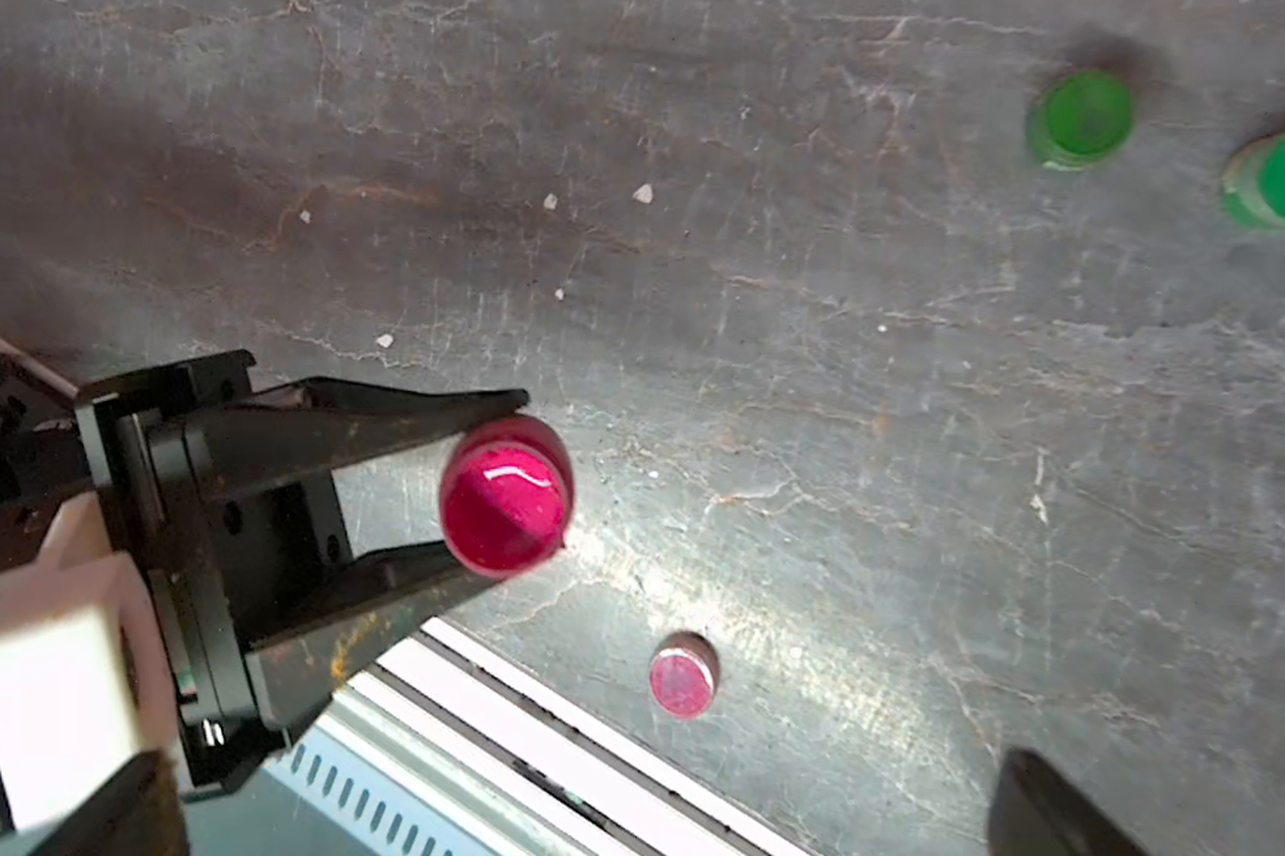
How wide is the jar, for grasping purposes, in inches? 1.3 inches
Where along the depth axis is the jar, counting from the camera, in inches? 8.0 inches
Work out how far the pink lid at (681,674) is from the jar at (506,497). Report lengths in inches. 10.1 inches
